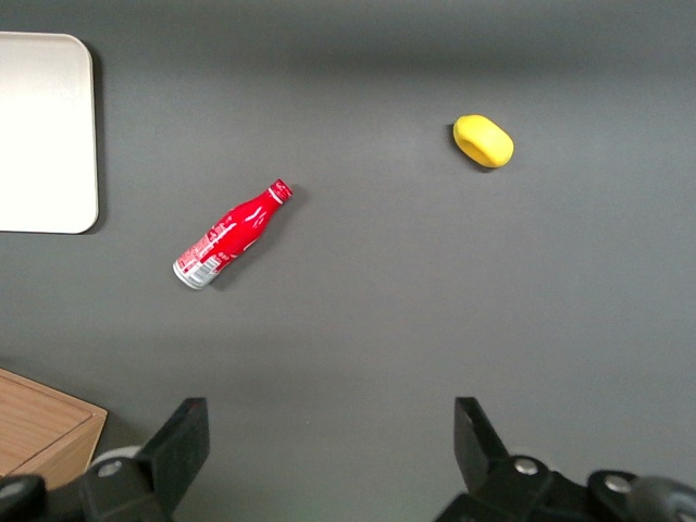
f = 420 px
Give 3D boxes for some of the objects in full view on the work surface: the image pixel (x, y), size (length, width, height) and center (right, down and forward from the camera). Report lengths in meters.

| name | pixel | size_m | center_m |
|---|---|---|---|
| yellow object | [480, 138] | [0.083, 0.049, 0.048] | [0.175, -0.157, 0.554] |
| red bottle | [241, 226] | [0.182, 0.050, 0.057] | [-0.148, -0.038, 0.568] |

